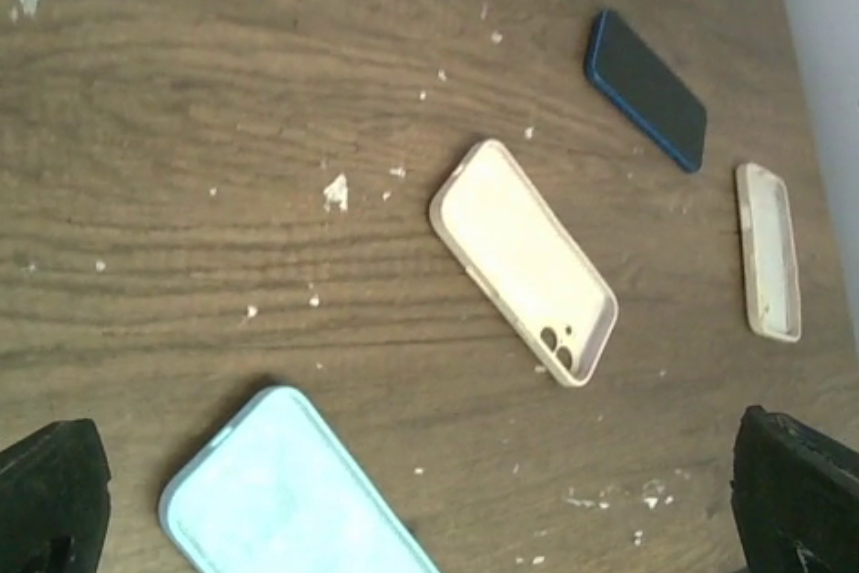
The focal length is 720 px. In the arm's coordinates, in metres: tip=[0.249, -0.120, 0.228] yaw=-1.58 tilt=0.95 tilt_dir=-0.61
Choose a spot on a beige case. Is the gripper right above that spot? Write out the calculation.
Beige case: pixel (490, 215)
Spot straight below the gripper: (54, 436)
Offset right in the image ~ 0.225 m
Offset up in the image ~ 0.121 m
Image right, in the arm's axes = (cos(yaw), sin(yaw)) = (cos(-1.58), sin(-1.58)) = (-0.009, -1.000)
Image up, in the arm's axes = (-sin(yaw), cos(yaw)) = (1.000, -0.009)
Move = offset right * image right + offset up * image up = 0.225 * (-0.009, -1.000) + 0.121 * (1.000, -0.009) = (0.119, -0.226) m
New position = tip + move = (0.249, -0.120) + (0.119, -0.226) = (0.368, -0.346) m
Length of the move = sqrt(0.119**2 + (-0.226)**2) = 0.255 m
Lined up (within 0.02 m)? 0.255 >= 0.02, so no
